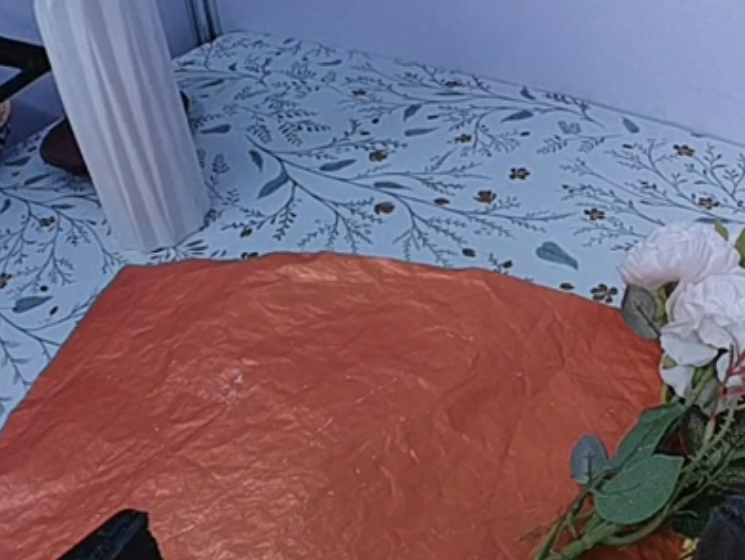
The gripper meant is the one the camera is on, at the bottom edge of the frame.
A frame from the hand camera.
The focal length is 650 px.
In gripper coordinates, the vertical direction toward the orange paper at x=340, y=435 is down.
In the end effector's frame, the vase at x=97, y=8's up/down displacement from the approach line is 5.7 centimeters up.
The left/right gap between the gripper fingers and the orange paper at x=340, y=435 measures 3.9 centimeters to the left.
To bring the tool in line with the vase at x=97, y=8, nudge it left.
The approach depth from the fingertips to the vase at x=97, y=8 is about 30.2 centimeters.
